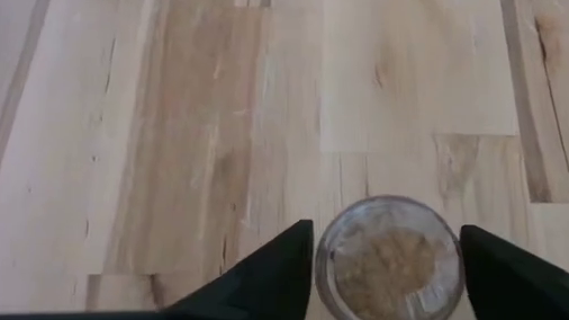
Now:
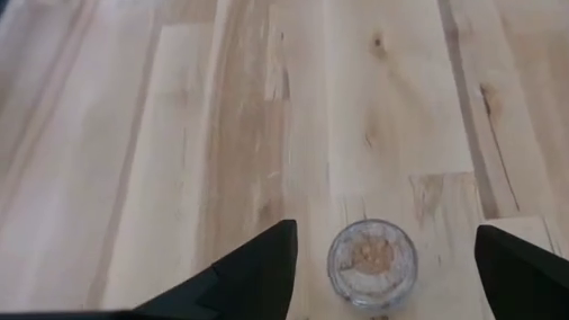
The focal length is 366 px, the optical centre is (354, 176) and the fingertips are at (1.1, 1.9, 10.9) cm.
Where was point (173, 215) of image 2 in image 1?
[87, 158]
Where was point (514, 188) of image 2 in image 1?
out of view
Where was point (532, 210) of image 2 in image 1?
out of view
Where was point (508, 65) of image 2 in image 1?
out of view
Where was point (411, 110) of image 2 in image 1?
[439, 42]
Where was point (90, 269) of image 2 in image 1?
out of view
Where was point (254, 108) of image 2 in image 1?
[218, 16]
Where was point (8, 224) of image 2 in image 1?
out of view
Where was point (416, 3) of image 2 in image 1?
out of view
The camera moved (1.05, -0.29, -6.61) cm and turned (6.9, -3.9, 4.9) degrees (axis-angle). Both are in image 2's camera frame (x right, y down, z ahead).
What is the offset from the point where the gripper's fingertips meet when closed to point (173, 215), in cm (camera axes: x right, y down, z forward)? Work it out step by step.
Same point in image 1: (87, 158)
Lens distortion: small
With the camera's turn undone = (87, 158) rotated by (-6.9, 3.9, -4.9) degrees = (124, 223)
Shift in x = 124 - 173 = -49 px
Pixels from centre = 124 - 354 = -230 px
Depth = (focal length * move right - pixels from centre * move ahead) / shift = (366 * 1.05 - (-230) * (-6.61)) / (-49) = (384.3 - 1520.3) / (-49) = -1136 / (-49) = 23.2 cm
Right of the camera = (x - centre x) * depth / focal length = (173 - 354) * 23.2 / 366 = -11.5 cm
Down from the camera = (y - centre y) * depth / focal length = (215 - 176) * 23.2 / 366 = 2.5 cm
Offset = (right, down, depth) - fingertips = (-11.5, 2.5, 23.2) - (1.1, 1.9, 10.9) = (-12.6, 0.6, 12.3) cm
If I closed now, would that point be between the fingertips? no
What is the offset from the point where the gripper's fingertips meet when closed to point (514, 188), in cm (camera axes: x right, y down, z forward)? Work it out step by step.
Same point in image 1: out of view, so can't triangulate
Depth ~ 22.0 cm
Right of the camera = (x - centre x) * depth / focal length = (514 - 354) * 22.0 / 366 = 9.6 cm
Down from the camera = (y - centre y) * depth / focal length = (188 - 176) * 22.0 / 366 = 0.7 cm
Offset = (right, down, depth) - fingertips = (9.6, 0.7, 22.0) - (1.1, 1.9, 10.9) = (8.5, -1.2, 11.1) cm
If I closed now, would that point be between the fingertips? no
